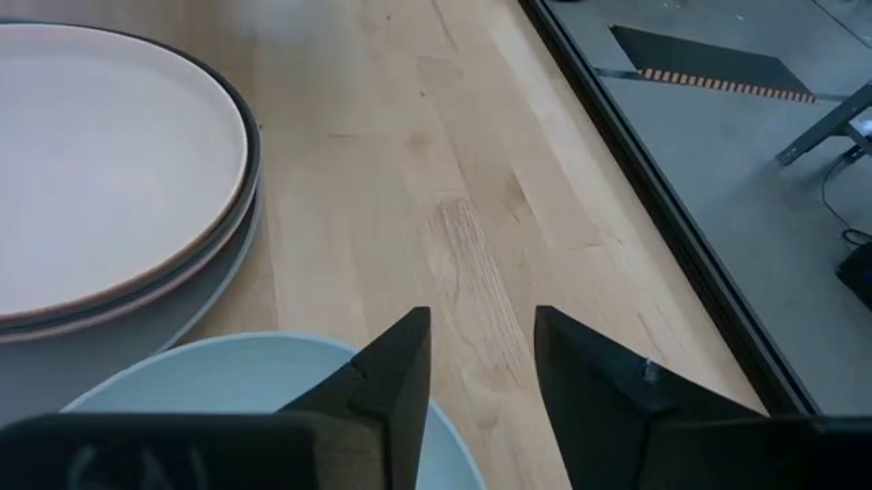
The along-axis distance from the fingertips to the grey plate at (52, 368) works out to 6 cm.
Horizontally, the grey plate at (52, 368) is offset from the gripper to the left.
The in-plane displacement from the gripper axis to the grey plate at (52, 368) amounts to 17 cm left and 6 cm down.
